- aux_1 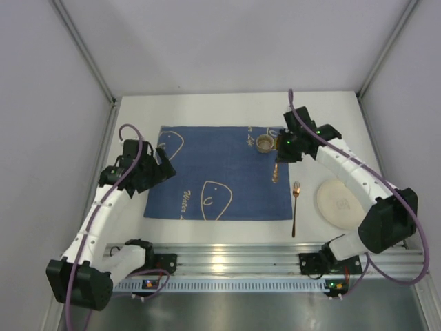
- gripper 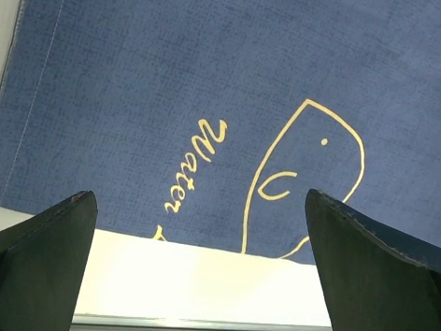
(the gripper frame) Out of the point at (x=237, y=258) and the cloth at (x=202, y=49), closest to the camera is the cloth at (x=202, y=49).
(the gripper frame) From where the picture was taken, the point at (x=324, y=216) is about 0.130 meters away.
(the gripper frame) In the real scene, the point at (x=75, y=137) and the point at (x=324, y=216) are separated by 0.190 meters, point to point.
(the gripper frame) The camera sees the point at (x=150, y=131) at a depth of 0.271 meters.
